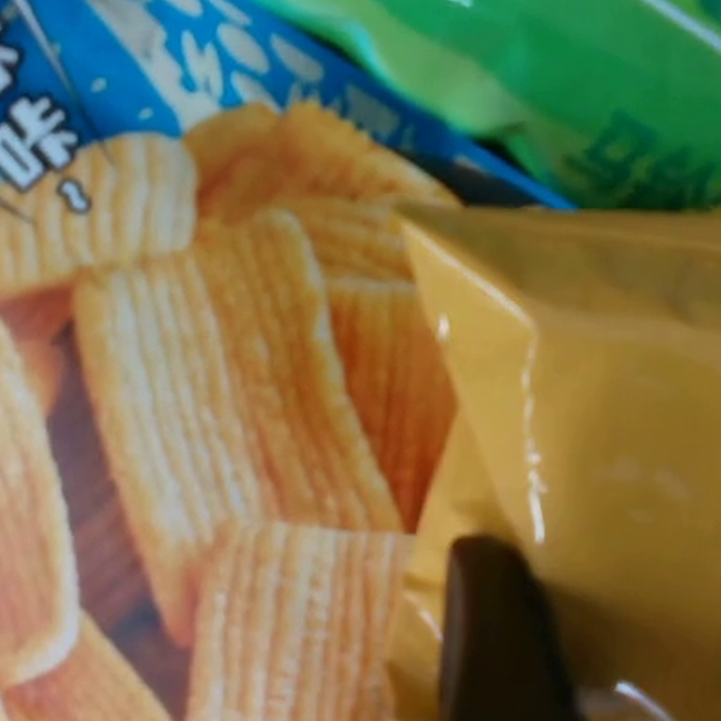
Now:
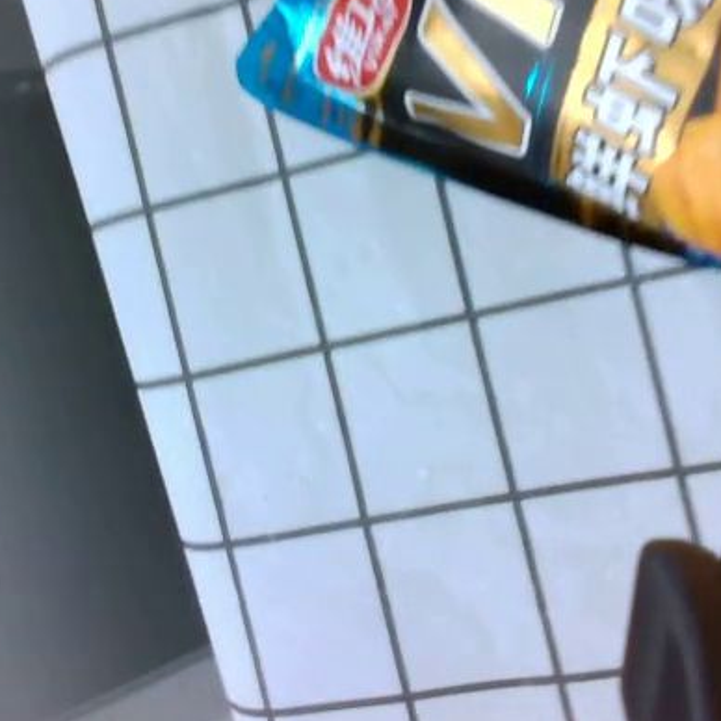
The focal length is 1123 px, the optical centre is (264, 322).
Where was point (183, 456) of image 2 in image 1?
out of view
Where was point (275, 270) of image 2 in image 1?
out of view
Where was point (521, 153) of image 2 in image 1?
out of view
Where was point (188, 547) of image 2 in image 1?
out of view
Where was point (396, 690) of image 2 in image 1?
out of view
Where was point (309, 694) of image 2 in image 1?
out of view
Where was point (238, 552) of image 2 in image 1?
out of view
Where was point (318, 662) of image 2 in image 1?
out of view
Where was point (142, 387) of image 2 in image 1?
out of view
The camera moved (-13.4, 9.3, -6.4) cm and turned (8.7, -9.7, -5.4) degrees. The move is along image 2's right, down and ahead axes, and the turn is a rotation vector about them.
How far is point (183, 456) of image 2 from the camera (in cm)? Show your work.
Match in image 1: out of view, so can't triangulate
Depth by eye ≈ 32.8 cm
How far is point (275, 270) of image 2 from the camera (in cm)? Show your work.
Match in image 1: out of view, so can't triangulate
Depth by eye ≈ 31.3 cm
